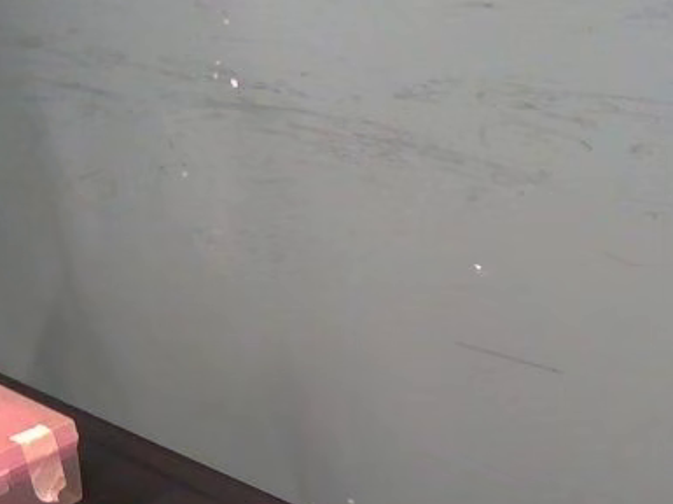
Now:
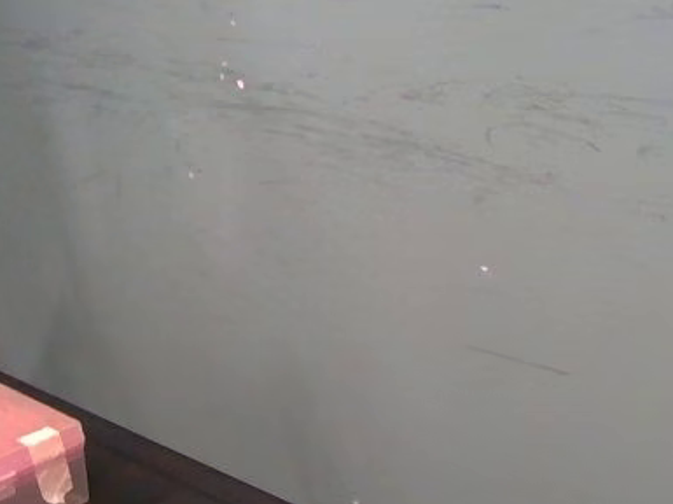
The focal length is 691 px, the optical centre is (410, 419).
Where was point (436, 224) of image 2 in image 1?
[430, 223]
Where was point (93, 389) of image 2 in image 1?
[88, 388]
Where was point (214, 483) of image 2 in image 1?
[208, 481]
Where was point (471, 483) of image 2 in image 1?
[465, 482]
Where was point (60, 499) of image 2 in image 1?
[53, 497]
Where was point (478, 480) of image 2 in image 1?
[472, 478]
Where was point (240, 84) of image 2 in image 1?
[234, 83]
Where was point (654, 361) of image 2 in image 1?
[647, 359]
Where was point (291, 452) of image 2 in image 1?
[285, 451]
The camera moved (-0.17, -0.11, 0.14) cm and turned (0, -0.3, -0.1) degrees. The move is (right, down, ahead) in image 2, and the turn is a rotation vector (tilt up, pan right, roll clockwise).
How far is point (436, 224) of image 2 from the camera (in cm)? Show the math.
Same point in image 1: (430, 223)
Lens distortion: small
Without the rotation = (430, 223) rotated by (0, 0.3, 0.1) degrees = (434, 223)
Shift in x = 434 - 436 = -2 px, too small to triangulate
Depth ~ 68.0 cm
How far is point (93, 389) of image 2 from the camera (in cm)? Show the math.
Same point in image 1: (88, 388)
Lens distortion: small
Without the rotation = (88, 388) rotated by (0, 0.3, 0.1) degrees = (92, 388)
Shift in x = 92 - 93 = -1 px, too small to triangulate
Depth ~ 105.2 cm
